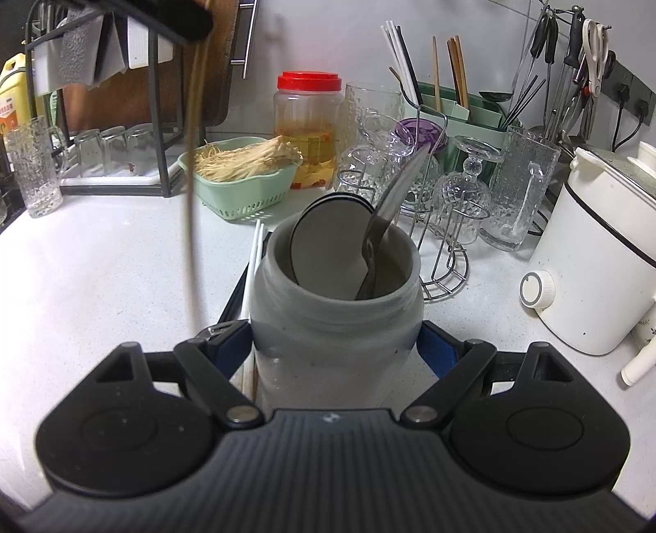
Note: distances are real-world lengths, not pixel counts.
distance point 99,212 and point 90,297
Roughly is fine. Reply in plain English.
The 3D distance between point 99,212 and point 90,297 comes to 181 millimeters.
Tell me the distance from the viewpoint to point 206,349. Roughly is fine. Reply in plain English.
Judging by eye, point 206,349 is 88 millimeters from the camera.
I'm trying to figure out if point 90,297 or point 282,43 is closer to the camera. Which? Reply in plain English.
The nearer to the camera, of point 90,297 and point 282,43, is point 90,297.
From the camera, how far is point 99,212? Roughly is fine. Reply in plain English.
The distance from the camera to point 99,212 is 340 millimeters.
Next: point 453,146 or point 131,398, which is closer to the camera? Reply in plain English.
Of point 131,398 and point 453,146, the one nearer the lens is point 131,398.
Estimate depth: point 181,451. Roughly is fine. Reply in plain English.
Point 181,451 has a depth from the camera of 40 millimeters.
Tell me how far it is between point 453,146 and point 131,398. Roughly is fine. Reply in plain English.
The Euclidean distance from point 453,146 to point 131,398 measures 322 millimeters.
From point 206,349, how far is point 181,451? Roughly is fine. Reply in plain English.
The Euclidean distance from point 206,349 to point 181,451 measures 49 millimeters.
